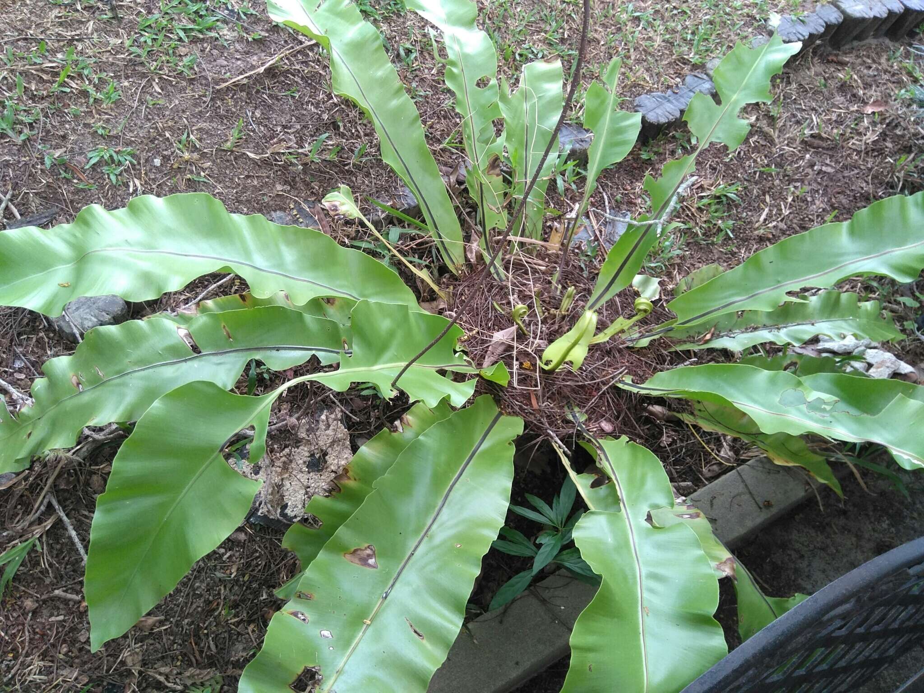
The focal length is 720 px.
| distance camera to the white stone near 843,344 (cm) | 145 |
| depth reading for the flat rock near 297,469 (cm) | 115 |
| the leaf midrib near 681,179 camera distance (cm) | 124 |
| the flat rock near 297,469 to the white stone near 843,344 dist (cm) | 109 |
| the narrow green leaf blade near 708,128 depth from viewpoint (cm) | 125 |
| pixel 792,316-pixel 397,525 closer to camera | pixel 397,525 |
